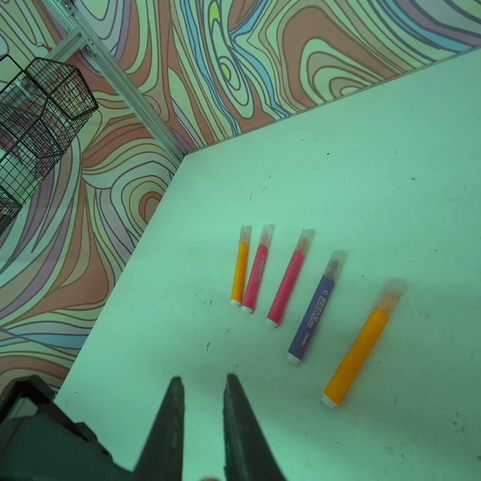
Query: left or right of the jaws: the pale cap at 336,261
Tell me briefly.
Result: Hmm, right.
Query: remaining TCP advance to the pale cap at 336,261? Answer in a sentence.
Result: The pale cap at 336,261 is 23.4 cm ahead.
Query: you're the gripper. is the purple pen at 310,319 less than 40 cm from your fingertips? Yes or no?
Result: yes
